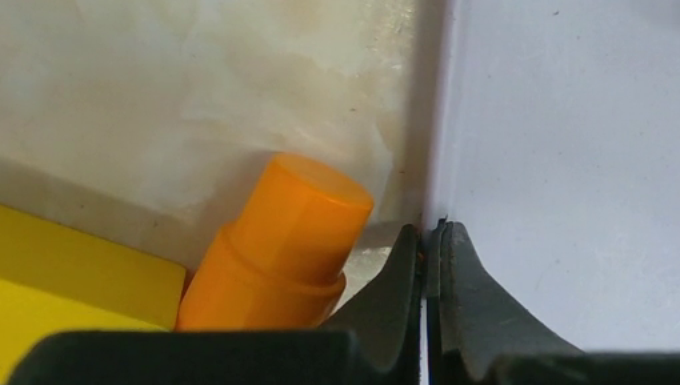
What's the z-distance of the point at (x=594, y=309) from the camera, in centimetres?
approx. 17.1 centimetres
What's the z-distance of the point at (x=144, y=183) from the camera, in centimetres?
approx. 14.1 centimetres
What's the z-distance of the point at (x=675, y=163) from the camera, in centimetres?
approx. 15.2 centimetres
